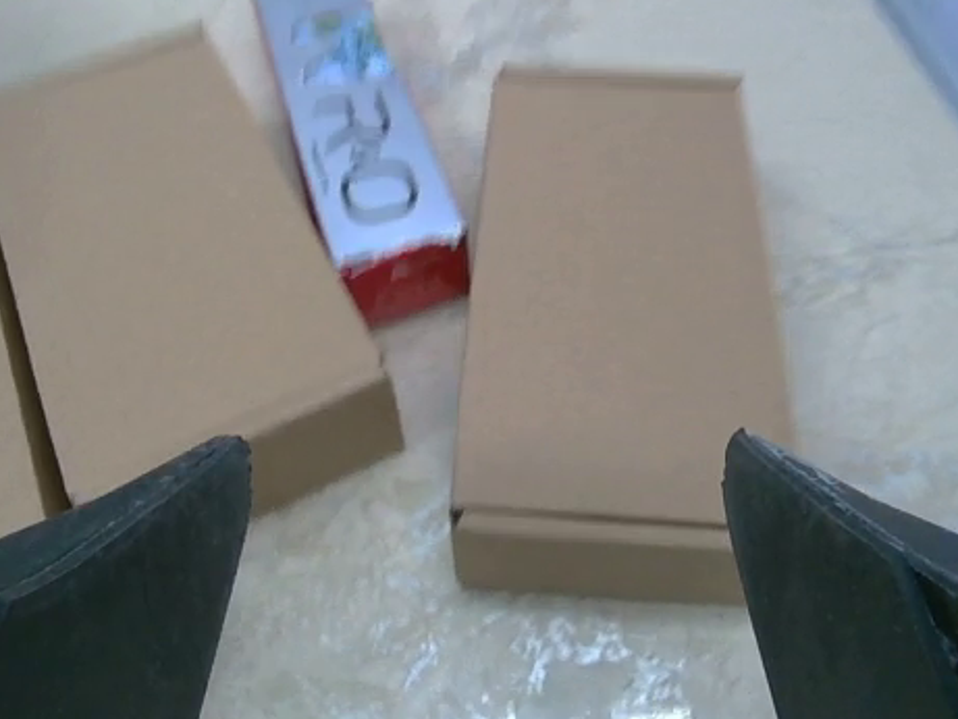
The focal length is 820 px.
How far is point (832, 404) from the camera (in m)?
0.284
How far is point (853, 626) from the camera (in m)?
0.096
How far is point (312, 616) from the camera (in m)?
0.243
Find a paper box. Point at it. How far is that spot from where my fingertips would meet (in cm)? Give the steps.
Where the fingertips would meet: at (482, 454), depth ≈ 14.9 cm
Paper box: at (379, 196), depth ≈ 28.0 cm
Forward = object depth − fingertip depth = 28.0 − 14.9 = 13.1 cm
Right of the fingertips ≈ -3.7 cm
Down from the fingertips ≈ -7.2 cm
Distance = √(forward² + right² + down²) = √(13.1² + (-3.7)² + (-7.2)²) = 15.4 cm
